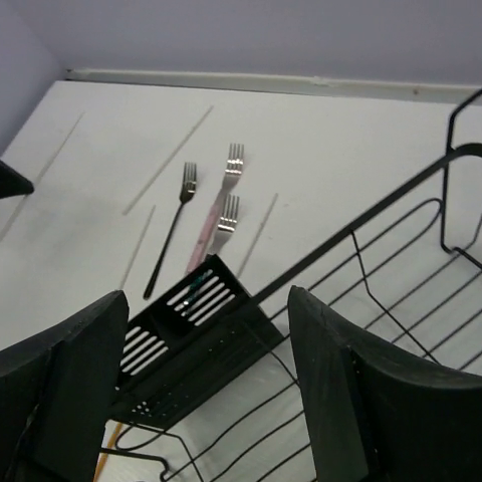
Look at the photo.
Query: Exercise: find the lateral displacement from the fingertips to the small black slotted holder at (187, 345).
Result: 2.2 centimetres to the left
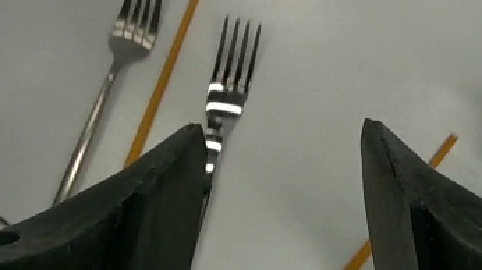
Query: Exercise: find the lateral displacement from the fingertips to the silver fork at (134, 34).
Result: 9.7 centimetres to the left
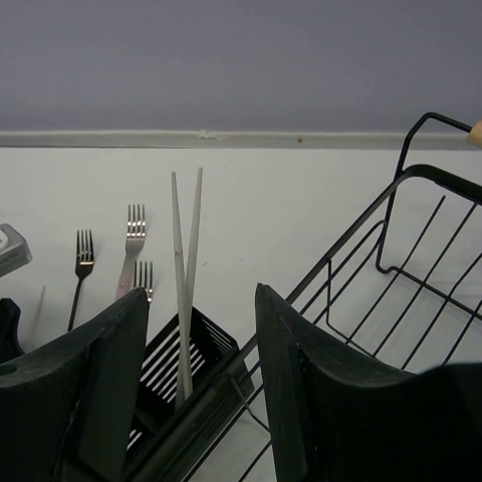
Query: Exercise: find the lateral displacement from the fingertips to the small black slotted holder at (169, 439).
Result: 2.3 centimetres to the left
